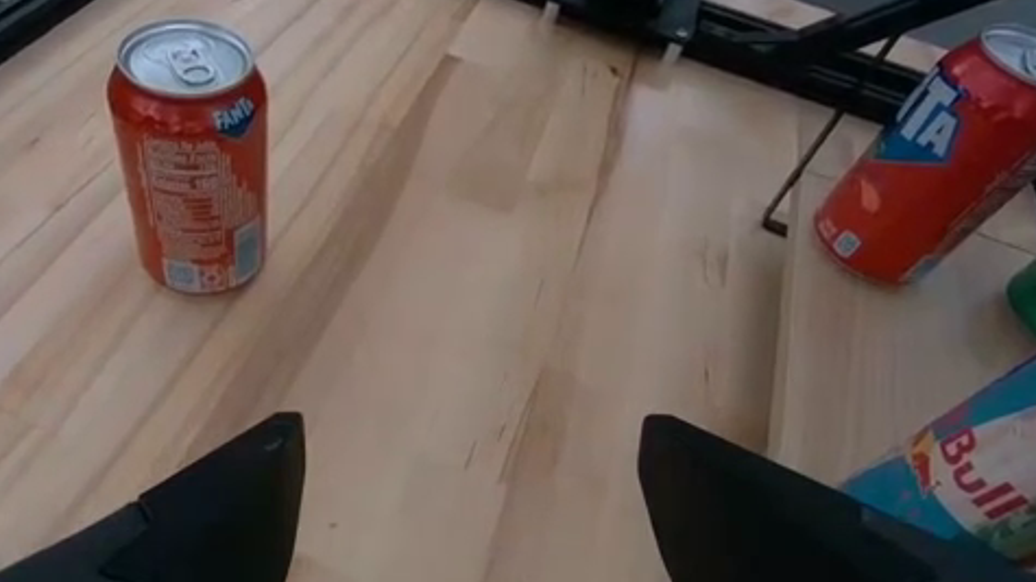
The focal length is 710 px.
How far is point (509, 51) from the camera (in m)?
0.562
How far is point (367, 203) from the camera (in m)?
0.428
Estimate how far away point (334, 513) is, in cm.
30.7
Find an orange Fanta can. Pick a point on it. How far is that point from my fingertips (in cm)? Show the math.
Where the fingertips would meet: pixel (480, 450), depth: about 11.0 cm
Orange Fanta can: pixel (188, 158), depth: about 28.9 cm
Forward = object depth - fingertip depth = 28.9 - 11.0 = 17.9 cm
Right of the fingertips: about -10.3 cm
Down from the fingertips: about -8.8 cm
Straight-line distance = sqrt(forward^2 + right^2 + down^2) = sqrt(17.9^2 + (-10.3)^2 + (-8.8)^2) = 22.4 cm
